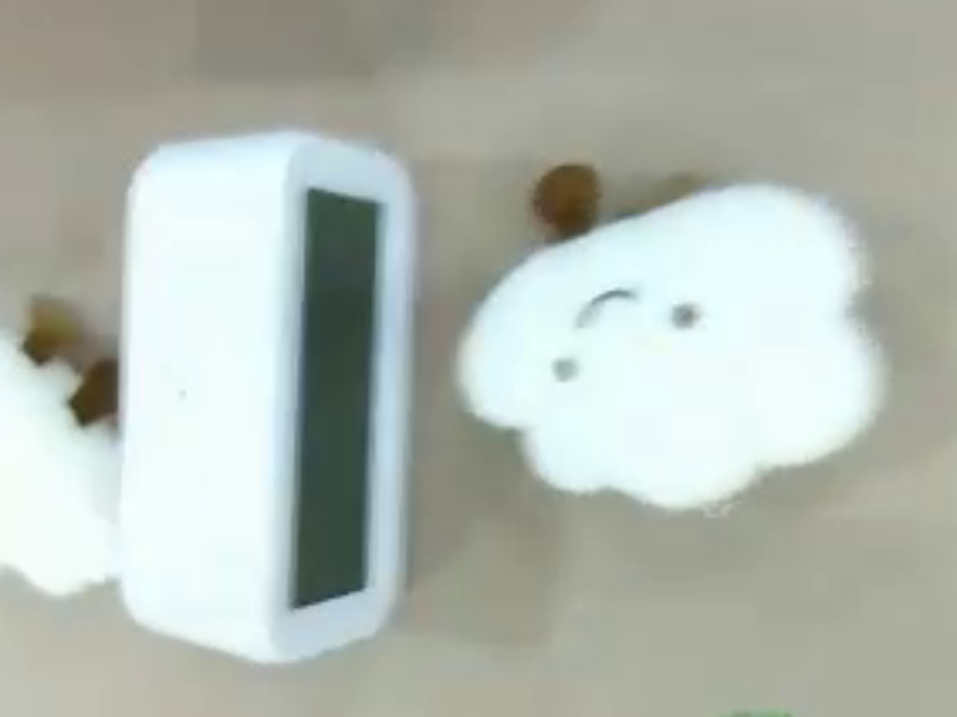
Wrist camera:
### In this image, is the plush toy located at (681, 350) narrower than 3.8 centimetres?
No

